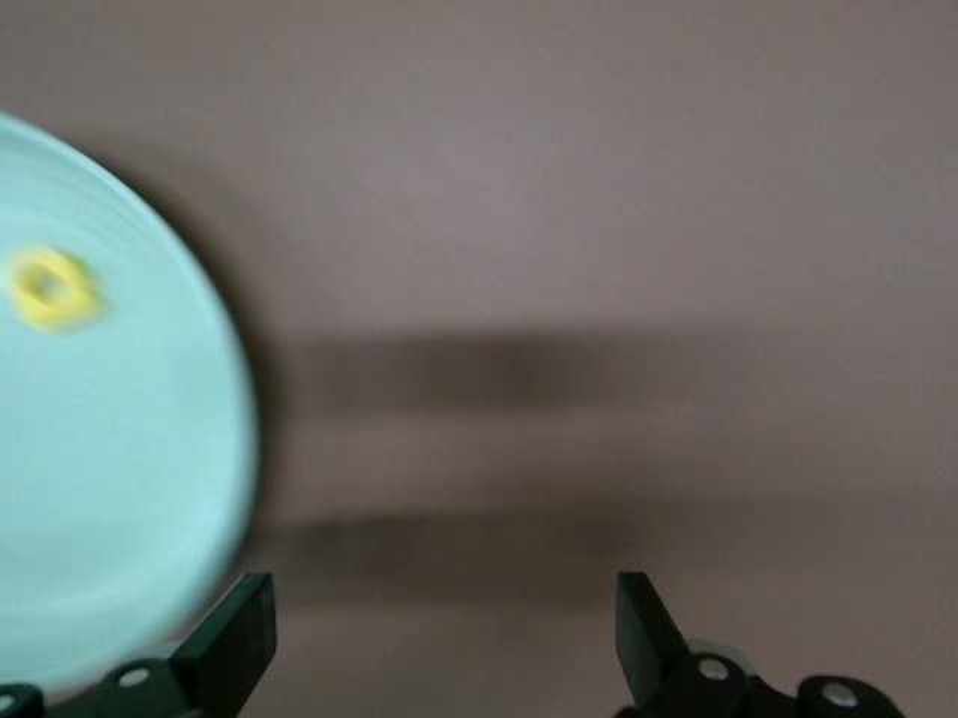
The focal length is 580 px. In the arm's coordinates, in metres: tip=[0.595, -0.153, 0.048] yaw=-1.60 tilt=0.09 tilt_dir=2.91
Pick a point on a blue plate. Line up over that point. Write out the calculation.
Blue plate: pixel (127, 425)
Spot straight below the gripper: (458, 506)
Gap right in the image ≈ -0.116 m
Gap up in the image ≈ 0.035 m
Image right, in the arm's axes = (cos(yaw), sin(yaw)) = (cos(-1.60), sin(-1.60)) = (-0.029, -1.000)
Image up, in the arm's axes = (-sin(yaw), cos(yaw)) = (1.000, -0.029)
Move = gap right * image right + gap up * image up = -0.116 * (-0.029, -1.000) + 0.035 * (1.000, -0.029) = (0.038, 0.115) m
New position = tip + move = (0.595, -0.153) + (0.038, 0.115) = (0.633, -0.038) m
Length of the move = sqrt(0.038^2 + 0.115^2) = 0.121 m
Lined up before moving (within 0.02 m)? 0.121 >= 0.02, so no
